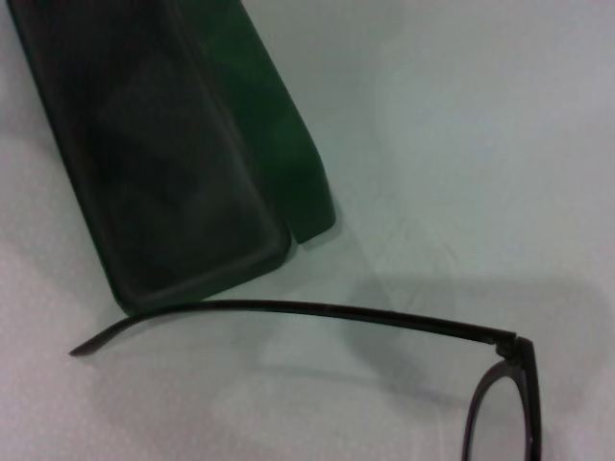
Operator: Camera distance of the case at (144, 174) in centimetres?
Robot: Approx. 22.3cm.
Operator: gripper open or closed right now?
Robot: Can't tell, no gripper fingers are visible in the frame.
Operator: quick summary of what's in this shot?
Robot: An open dark green case with a black interior lies on a pale surface next to black-framed glasses that are partly out of frame.
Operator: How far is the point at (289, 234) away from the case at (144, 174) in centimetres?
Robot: Approx. 6.0cm.
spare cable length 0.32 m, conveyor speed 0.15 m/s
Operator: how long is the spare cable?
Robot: The spare cable is 0.32 m long.
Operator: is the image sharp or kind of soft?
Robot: It's soft and a bit grainy, with dull lighting.
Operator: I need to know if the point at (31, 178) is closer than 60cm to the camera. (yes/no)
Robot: Yes.
